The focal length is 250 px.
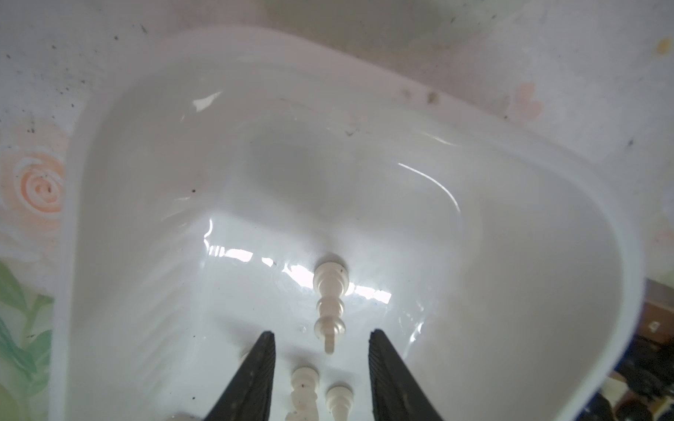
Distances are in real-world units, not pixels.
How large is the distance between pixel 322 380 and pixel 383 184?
123mm

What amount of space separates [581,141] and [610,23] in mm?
47

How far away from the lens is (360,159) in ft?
0.404

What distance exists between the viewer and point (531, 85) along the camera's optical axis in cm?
12.0

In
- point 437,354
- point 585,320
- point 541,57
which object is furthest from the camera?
point 437,354

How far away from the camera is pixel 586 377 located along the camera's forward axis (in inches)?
3.22

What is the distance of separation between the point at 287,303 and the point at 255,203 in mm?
59

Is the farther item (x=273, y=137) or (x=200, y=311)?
(x=200, y=311)

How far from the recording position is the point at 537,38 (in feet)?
0.377

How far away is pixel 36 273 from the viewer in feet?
0.457

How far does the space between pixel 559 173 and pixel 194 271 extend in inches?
6.19

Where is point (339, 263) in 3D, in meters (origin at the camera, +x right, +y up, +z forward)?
(0.001, -0.027, 0.139)

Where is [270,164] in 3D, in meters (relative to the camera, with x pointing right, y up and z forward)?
(-0.034, 0.022, 0.123)

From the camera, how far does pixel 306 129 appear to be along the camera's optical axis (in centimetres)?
11.7

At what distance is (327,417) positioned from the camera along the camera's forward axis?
0.556ft

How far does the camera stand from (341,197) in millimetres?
129

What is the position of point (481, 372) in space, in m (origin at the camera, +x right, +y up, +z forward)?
(0.062, -0.066, 0.114)

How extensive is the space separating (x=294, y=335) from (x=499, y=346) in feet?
0.341

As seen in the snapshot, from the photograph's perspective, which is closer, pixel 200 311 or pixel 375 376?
pixel 375 376

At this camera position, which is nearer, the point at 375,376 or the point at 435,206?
the point at 375,376

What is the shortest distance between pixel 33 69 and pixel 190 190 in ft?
0.315

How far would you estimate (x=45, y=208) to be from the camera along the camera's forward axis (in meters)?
0.129

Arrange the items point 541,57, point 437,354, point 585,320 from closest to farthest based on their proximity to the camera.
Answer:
point 585,320
point 541,57
point 437,354
